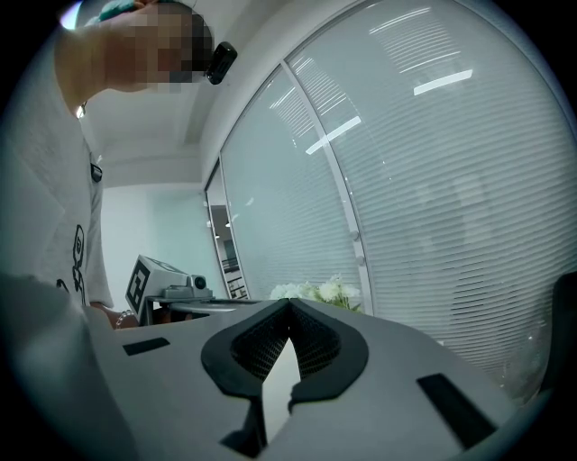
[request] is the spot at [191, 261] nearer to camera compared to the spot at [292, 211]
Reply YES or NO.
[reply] NO
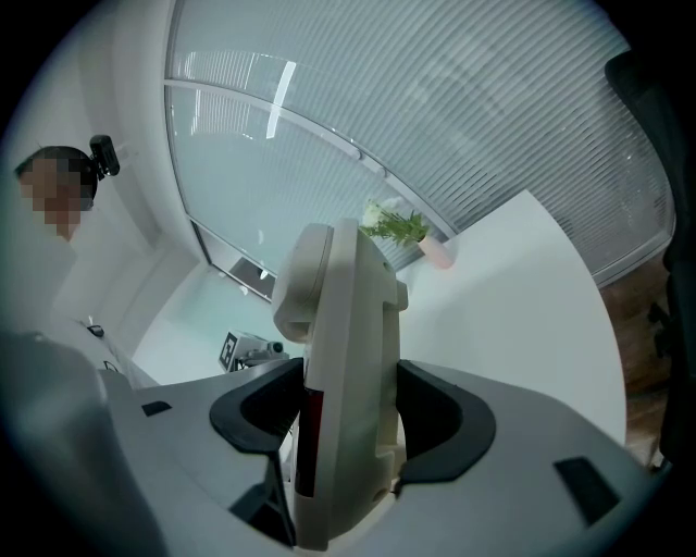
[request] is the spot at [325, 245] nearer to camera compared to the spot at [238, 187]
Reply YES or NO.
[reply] YES
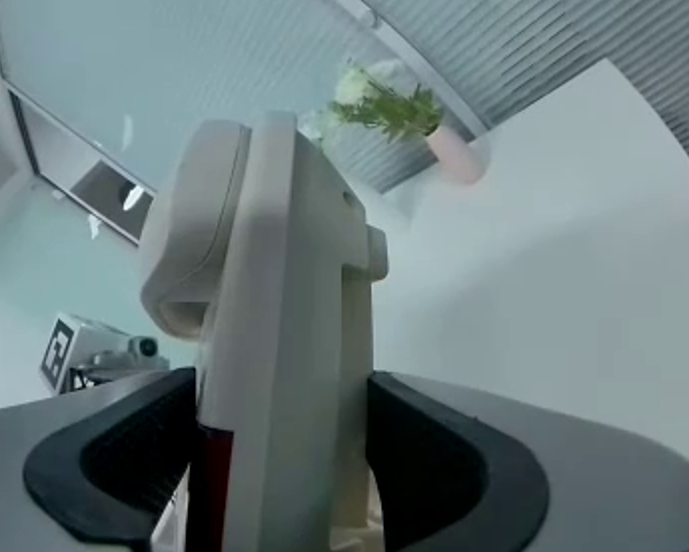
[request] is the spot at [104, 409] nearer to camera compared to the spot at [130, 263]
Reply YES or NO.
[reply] YES
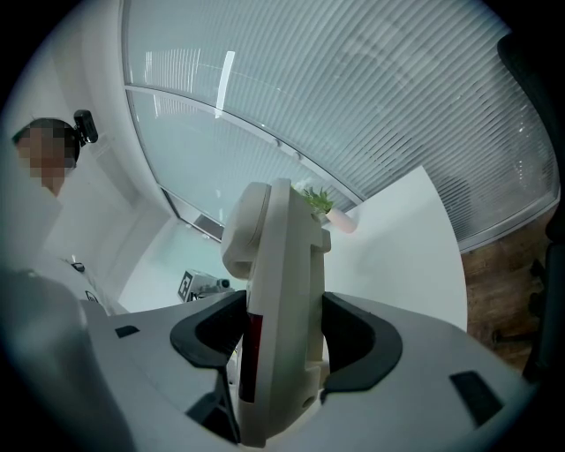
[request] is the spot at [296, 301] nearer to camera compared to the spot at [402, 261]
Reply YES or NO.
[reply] YES
